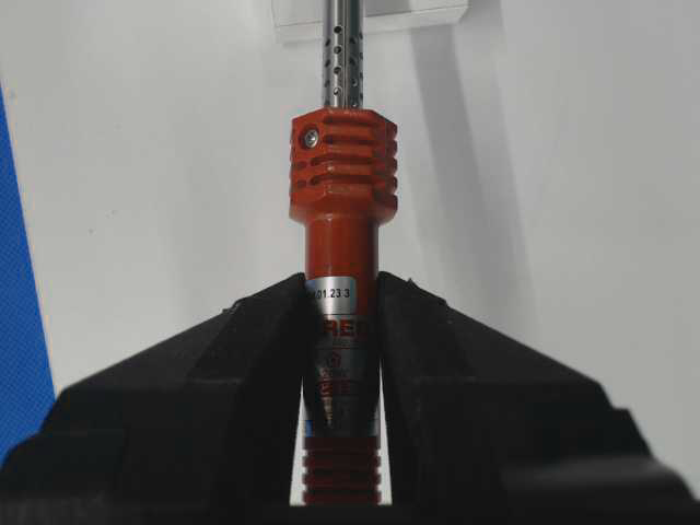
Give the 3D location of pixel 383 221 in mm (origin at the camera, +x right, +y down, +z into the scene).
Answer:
(8, -11, 158)

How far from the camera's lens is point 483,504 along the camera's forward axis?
0.223 ft

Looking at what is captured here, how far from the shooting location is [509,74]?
217 millimetres

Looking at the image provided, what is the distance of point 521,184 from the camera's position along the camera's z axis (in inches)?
8.58

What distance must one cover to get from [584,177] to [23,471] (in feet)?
0.624

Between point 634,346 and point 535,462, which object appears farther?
point 634,346

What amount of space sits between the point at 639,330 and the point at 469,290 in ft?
0.180

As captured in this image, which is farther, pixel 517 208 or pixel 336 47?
pixel 517 208

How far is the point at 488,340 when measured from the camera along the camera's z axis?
0.101 meters

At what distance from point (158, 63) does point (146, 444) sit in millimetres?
167

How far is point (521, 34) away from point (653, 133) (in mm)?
51

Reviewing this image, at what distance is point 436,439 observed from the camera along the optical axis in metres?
0.074

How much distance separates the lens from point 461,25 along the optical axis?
216 millimetres

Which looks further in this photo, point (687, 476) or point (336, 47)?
point (687, 476)

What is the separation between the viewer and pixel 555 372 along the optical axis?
0.089m

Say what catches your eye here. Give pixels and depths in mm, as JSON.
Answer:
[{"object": "soldering iron", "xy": [341, 176], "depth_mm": 153}]

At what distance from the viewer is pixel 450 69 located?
21.6 cm

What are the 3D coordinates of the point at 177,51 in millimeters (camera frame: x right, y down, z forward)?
(-50, -66, 213)
